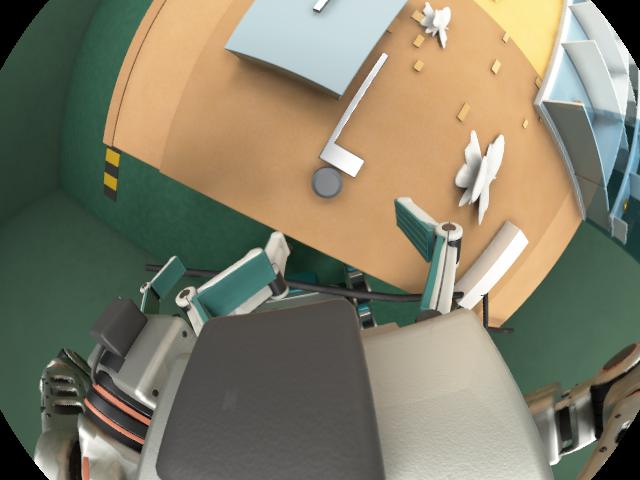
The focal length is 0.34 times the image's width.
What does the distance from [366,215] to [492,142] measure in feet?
0.867

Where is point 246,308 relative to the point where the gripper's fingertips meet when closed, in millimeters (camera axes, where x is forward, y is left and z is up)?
(-28, 52, -54)

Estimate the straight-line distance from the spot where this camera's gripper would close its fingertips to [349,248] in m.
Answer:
0.199

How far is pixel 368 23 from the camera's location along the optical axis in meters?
0.159

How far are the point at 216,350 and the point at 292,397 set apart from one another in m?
0.017

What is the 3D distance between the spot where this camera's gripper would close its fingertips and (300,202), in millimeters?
165

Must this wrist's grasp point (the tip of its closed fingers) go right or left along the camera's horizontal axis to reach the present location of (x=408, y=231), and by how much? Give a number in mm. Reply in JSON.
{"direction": "right", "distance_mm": 64}

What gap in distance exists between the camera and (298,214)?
0.336 meters

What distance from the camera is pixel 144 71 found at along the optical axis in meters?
0.207

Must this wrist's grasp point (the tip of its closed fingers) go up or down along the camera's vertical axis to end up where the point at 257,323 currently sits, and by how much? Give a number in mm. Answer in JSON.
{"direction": "down", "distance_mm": 20}

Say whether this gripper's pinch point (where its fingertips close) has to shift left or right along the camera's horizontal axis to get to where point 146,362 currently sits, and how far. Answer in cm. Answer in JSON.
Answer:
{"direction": "left", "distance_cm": 9.2}

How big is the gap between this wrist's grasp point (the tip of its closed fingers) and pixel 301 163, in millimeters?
165

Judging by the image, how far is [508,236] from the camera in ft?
1.033

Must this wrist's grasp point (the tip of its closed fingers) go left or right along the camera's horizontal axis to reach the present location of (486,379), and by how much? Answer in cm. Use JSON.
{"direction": "right", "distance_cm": 3.5}

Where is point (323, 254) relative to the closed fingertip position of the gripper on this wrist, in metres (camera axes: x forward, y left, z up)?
(1.056, -0.020, -0.087)

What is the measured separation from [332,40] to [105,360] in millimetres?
349

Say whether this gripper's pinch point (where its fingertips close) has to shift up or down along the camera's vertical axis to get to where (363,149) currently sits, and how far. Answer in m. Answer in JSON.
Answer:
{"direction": "up", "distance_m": 0.123}

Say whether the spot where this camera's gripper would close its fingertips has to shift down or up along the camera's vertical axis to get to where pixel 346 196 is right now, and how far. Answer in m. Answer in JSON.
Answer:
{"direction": "up", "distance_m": 0.060}

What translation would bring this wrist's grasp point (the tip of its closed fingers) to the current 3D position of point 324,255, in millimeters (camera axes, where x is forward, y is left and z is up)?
(1060, -26, -93)

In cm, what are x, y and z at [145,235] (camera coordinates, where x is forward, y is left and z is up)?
(118.5, 122.0, 3.1)
